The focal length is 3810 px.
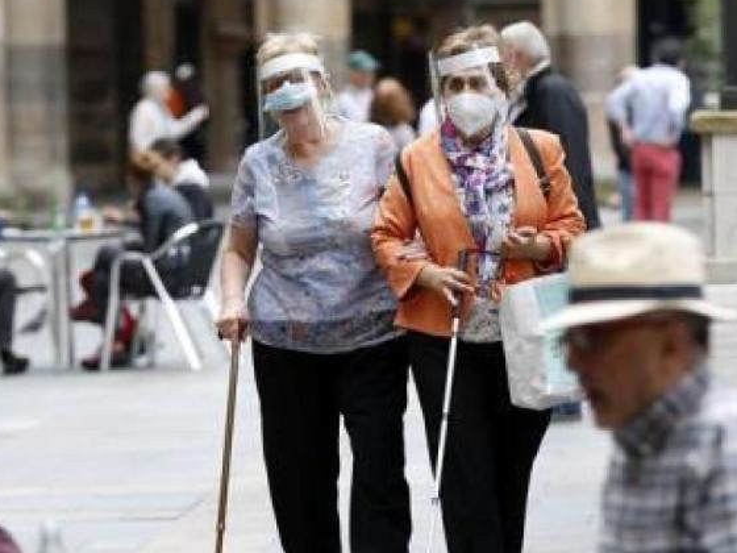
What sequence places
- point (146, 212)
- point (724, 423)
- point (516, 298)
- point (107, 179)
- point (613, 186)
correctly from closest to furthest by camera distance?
1. point (724, 423)
2. point (516, 298)
3. point (146, 212)
4. point (613, 186)
5. point (107, 179)

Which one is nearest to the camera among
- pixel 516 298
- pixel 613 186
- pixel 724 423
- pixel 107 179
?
pixel 724 423

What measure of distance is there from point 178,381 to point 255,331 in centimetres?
1045

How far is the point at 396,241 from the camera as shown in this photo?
10.2 metres

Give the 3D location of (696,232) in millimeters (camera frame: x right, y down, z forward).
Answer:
(3035, -407, 35243)

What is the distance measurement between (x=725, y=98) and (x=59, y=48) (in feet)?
94.6

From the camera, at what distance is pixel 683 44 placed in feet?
154

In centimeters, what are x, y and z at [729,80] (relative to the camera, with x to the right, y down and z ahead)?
(189, -102, 1995)

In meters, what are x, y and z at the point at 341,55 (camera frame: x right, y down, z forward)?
(-0.34, -2.74, 47.36)

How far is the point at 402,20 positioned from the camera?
6320 centimetres

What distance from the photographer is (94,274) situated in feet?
71.6

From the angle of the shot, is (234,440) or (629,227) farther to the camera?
(234,440)

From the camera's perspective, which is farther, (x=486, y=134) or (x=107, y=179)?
(x=107, y=179)

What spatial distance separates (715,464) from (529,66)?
9.41 meters

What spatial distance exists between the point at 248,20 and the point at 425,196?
2006 inches

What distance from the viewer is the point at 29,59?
47.6 metres

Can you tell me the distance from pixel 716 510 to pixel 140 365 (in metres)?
16.6

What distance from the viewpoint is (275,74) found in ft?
34.1

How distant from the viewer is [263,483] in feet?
49.7

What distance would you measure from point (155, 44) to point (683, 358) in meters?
51.6

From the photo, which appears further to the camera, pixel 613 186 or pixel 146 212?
pixel 613 186

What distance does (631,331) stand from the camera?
19.3ft

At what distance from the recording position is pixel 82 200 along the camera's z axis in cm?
2437
